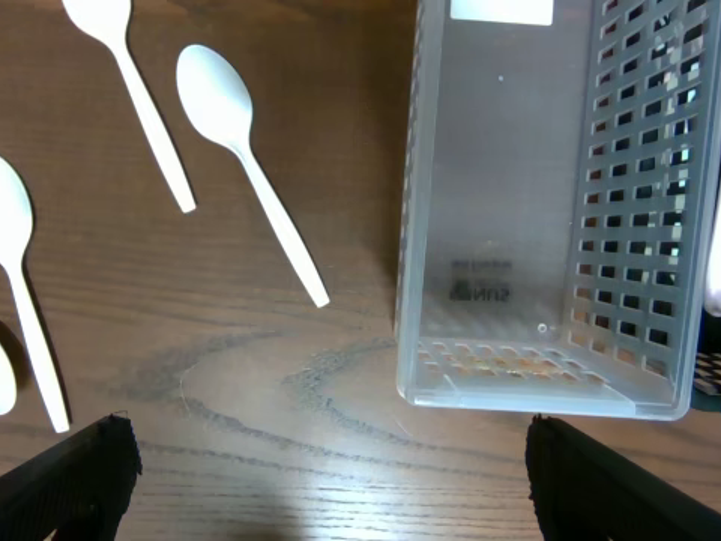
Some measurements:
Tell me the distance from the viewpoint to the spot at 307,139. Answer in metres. About 0.284 m
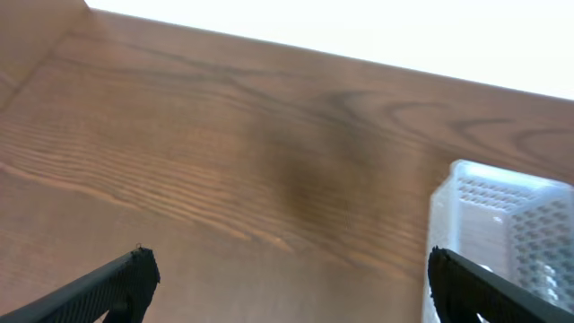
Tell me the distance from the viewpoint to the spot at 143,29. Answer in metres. About 0.549 m
